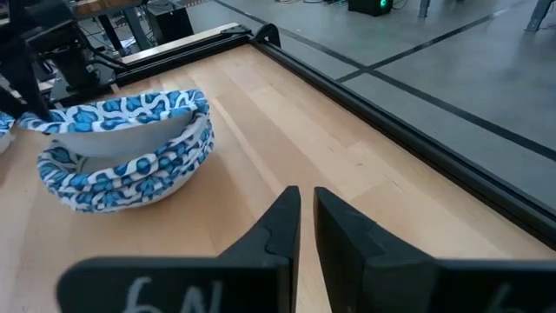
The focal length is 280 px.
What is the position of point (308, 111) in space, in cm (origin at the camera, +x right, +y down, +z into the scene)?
(4.5, -6.8, 42.1)

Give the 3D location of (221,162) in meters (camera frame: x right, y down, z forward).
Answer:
(-0.073, 0.007, 0.363)

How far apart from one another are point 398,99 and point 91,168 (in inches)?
69.80

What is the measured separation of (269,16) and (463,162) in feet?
11.522

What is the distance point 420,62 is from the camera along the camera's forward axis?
81.22 inches

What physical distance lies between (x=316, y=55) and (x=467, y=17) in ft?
4.852

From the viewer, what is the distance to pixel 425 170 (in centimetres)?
30.3

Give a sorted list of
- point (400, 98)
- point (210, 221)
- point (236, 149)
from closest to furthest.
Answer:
point (210, 221) → point (236, 149) → point (400, 98)

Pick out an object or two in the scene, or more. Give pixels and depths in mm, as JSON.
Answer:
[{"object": "held side raised", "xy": [30, 117], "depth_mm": 269}]

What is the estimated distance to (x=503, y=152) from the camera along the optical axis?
1.314 metres

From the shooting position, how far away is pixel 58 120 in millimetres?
292

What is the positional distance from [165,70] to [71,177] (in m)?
0.425

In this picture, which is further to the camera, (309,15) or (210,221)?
(309,15)

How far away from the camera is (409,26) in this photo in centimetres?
259.8

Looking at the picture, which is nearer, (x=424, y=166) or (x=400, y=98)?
(x=424, y=166)

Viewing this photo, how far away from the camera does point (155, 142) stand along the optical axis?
284 millimetres

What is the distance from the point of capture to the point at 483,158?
130.5 centimetres

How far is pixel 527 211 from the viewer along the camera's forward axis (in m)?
0.233
